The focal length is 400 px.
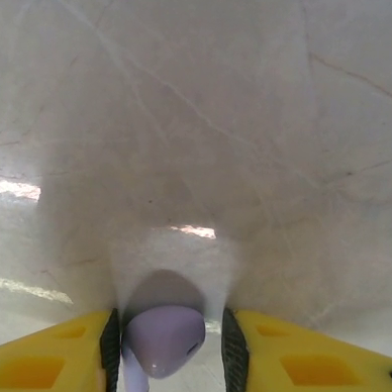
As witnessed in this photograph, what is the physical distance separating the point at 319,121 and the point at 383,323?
0.053m

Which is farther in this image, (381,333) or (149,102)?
(381,333)

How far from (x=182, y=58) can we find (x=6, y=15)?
0.028 metres

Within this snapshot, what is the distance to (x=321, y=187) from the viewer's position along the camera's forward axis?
7.5 cm

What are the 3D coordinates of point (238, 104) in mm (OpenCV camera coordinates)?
(7, -15, 66)

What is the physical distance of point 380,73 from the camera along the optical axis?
0.064 metres

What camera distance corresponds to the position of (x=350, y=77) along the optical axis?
2.54 inches

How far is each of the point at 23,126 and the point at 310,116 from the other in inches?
1.95

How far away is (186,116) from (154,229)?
0.024 m

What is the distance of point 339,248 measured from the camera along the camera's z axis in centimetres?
8.2

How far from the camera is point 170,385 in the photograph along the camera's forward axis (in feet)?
0.346

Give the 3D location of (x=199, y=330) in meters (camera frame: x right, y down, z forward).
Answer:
(0.001, 0.030, 0.090)

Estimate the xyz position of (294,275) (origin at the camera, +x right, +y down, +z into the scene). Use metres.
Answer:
(0.021, 0.017, 0.086)

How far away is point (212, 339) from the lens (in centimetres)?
9.6

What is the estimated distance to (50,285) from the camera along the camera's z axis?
0.087 metres

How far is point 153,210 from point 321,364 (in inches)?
1.59

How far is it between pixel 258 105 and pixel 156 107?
0.056ft

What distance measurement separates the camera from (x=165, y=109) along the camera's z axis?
0.067 metres

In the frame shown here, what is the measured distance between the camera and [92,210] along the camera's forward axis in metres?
0.077

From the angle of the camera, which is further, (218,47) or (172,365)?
(172,365)
